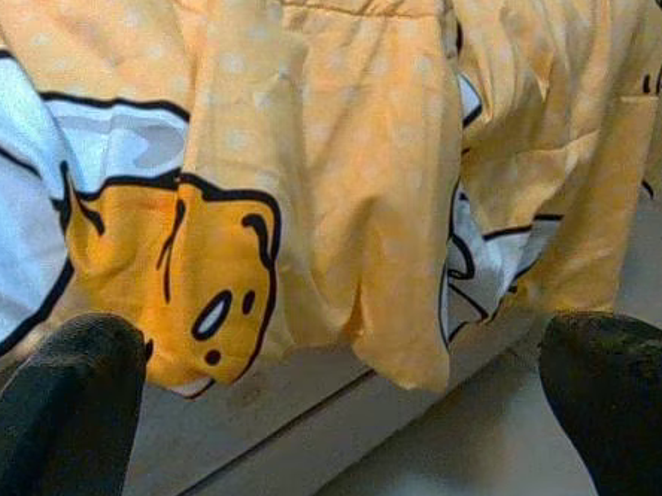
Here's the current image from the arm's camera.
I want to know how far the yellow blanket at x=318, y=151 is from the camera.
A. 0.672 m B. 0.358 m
B
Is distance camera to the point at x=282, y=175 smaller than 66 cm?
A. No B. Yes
B
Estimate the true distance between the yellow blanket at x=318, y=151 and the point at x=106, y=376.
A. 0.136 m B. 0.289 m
B
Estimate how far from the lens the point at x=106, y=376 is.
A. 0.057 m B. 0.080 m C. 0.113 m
B
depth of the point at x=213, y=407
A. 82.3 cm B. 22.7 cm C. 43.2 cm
C
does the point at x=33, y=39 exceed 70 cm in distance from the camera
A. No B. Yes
A
